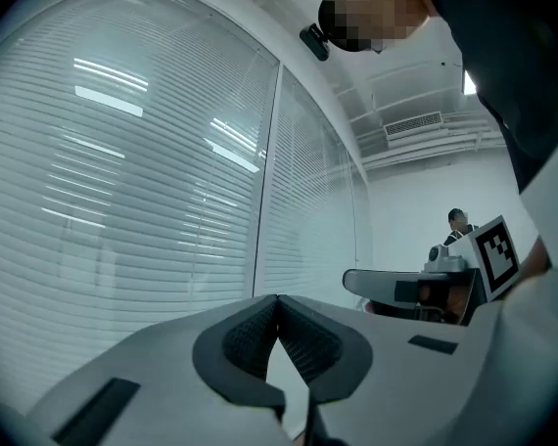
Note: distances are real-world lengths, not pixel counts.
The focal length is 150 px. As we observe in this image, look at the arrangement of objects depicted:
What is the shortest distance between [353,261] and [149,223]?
1.241 metres

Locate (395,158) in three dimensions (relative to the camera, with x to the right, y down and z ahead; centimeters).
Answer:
(169.7, -94.1, 175.1)

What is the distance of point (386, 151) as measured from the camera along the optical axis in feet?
6.145

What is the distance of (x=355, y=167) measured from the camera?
157.6 centimetres

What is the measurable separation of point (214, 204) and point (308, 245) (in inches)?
16.16

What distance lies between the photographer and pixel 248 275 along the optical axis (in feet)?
1.205

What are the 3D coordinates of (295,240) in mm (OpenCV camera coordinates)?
(59, 62, 530)

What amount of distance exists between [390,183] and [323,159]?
1.929m

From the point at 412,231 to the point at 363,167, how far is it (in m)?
1.195

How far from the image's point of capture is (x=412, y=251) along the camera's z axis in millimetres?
1613

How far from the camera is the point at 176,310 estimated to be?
229mm

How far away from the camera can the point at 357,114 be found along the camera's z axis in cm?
175.1

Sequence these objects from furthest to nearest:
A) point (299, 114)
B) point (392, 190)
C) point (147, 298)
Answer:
point (392, 190), point (299, 114), point (147, 298)

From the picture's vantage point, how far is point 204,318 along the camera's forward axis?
0.065 metres

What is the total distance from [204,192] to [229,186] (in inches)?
2.74

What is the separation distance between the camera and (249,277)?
369 millimetres

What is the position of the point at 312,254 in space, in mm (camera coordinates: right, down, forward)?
(145, 136, 616)

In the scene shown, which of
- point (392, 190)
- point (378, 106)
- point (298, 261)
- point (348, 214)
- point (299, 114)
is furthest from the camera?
point (392, 190)

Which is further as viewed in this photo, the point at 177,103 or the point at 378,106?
the point at 378,106

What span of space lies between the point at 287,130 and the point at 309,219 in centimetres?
39.7

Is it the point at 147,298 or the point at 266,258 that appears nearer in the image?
the point at 147,298

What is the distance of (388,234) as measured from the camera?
1862 mm

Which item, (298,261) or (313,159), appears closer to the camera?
(298,261)
